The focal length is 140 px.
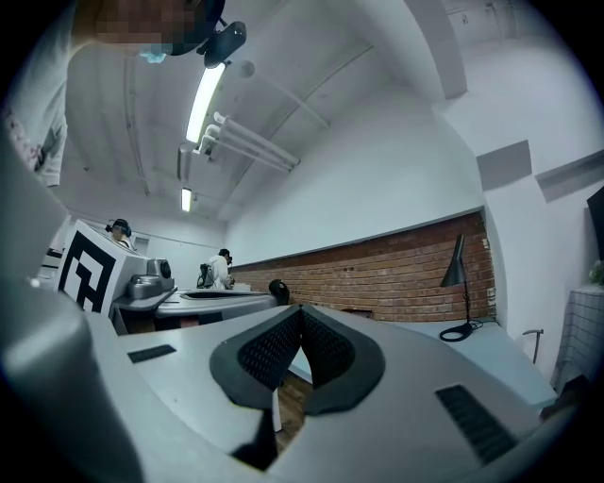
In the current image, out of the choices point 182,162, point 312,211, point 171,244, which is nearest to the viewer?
point 312,211

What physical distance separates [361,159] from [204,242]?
5098 millimetres

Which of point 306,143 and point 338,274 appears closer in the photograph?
point 338,274

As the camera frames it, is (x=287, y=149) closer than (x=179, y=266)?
Yes

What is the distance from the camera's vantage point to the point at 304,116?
5.467ft

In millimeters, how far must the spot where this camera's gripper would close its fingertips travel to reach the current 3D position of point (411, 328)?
1052

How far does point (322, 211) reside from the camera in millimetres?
1508

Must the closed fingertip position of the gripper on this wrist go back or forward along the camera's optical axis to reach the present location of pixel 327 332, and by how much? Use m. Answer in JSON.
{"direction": "back", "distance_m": 0.032}

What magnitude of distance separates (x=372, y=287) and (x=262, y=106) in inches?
102.84

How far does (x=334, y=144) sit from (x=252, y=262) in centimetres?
239.9

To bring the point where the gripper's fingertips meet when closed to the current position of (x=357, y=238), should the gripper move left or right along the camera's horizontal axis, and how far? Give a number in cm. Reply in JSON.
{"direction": "right", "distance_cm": 46.3}

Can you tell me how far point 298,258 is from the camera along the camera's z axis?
1847mm

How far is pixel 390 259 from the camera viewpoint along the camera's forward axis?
3.330 feet

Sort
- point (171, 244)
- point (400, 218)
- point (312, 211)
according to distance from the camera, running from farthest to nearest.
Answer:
point (171, 244) → point (312, 211) → point (400, 218)

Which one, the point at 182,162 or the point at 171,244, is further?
the point at 171,244

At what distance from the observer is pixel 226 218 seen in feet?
15.49

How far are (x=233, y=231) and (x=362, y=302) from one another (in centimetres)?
416.8

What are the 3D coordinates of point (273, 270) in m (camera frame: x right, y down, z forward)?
(-0.473, 0.544, 2.275)

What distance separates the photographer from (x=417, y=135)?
81.9 centimetres

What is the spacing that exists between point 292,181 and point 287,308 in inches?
87.14

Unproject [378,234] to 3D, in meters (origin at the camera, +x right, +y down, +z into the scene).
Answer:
(0.584, -0.021, 1.008)

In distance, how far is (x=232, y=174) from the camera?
279.8cm

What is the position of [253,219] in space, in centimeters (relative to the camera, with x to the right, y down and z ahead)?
(-108.1, -39.6, 305.8)

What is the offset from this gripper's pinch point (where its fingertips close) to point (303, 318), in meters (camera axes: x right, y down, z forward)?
(0.008, 0.007, -0.009)

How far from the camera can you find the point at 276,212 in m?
2.27

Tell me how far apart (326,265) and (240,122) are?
2450 millimetres

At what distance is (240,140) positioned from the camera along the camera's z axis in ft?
5.41
